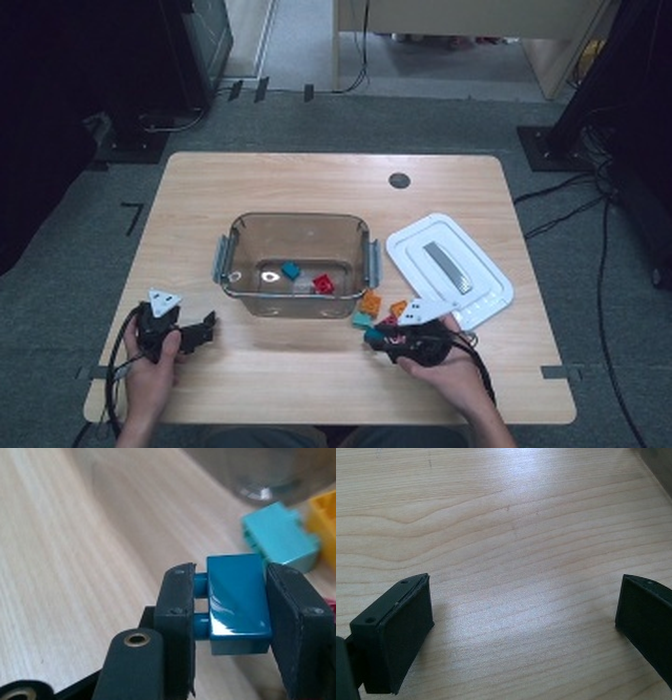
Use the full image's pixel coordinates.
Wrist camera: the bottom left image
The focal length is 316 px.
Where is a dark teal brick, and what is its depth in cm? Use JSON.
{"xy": [235, 605], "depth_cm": 9.3}
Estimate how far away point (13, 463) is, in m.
0.225
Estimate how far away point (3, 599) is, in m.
0.160
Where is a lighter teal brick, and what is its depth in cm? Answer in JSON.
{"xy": [278, 540], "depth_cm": 13.2}
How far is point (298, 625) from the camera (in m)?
0.072
